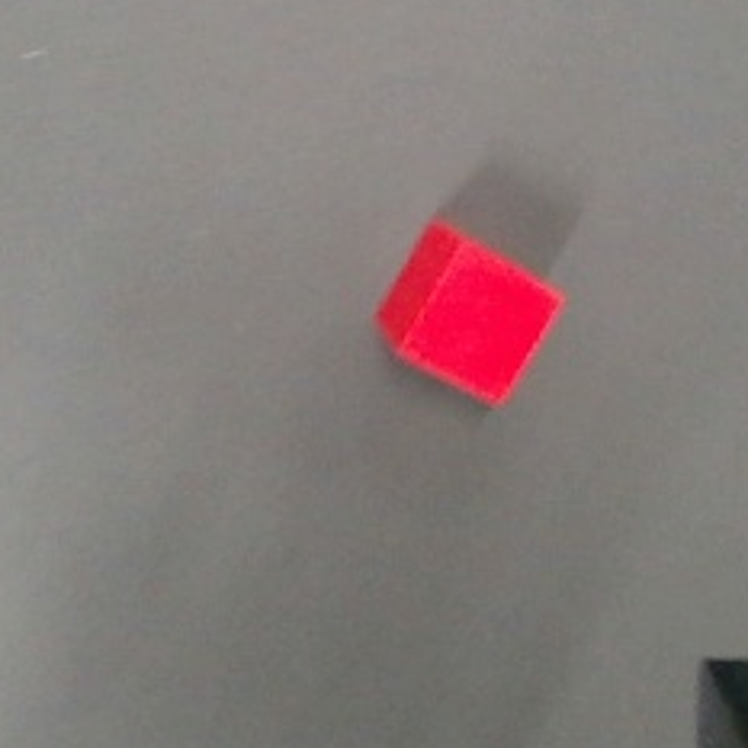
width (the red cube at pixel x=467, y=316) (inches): 1.8
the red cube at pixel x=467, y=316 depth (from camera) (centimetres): 33.7
